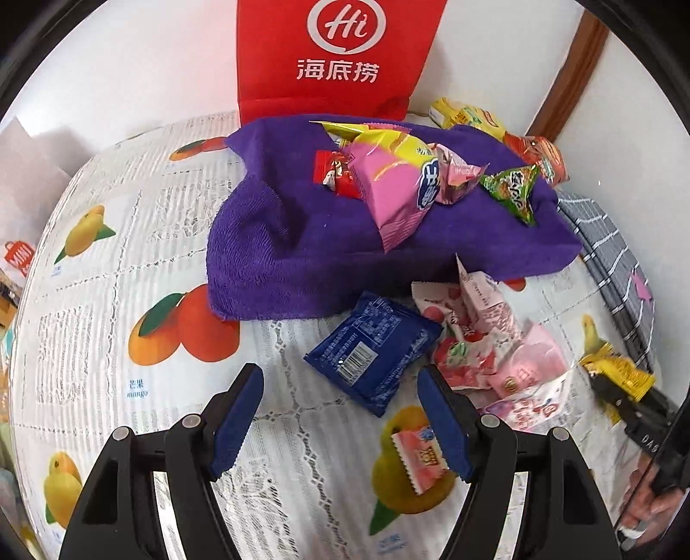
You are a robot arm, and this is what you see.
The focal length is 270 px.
depth of the mauve packet at 457,177 ... 7 inches
dist the surface at 320,160 to the green packet at 515,190 ... 8 inches
which nearer the pink-and-yellow bag at 388,181 or the green packet at 515,190 ... the pink-and-yellow bag
camera depth of the surface at 347,300 ... 6 inches
closest to lens, the small red packet at 332,170 or the blue packet at 373,351 ... the blue packet
the surface at 282,158 distance from lens ... 9 inches
depth to the surface at 333,99 ... 10 inches
